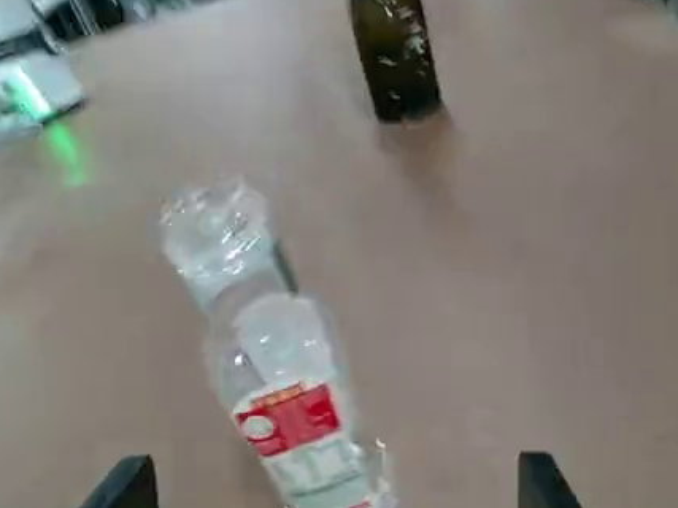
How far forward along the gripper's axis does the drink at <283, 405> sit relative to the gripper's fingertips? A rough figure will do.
8 centimetres ahead.
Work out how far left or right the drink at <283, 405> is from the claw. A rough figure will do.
My estimate is 3 centimetres left.
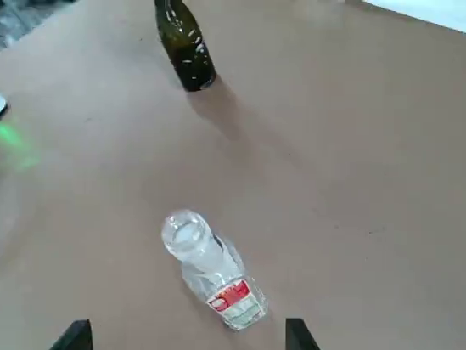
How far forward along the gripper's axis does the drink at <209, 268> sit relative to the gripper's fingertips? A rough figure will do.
14 centimetres ahead.
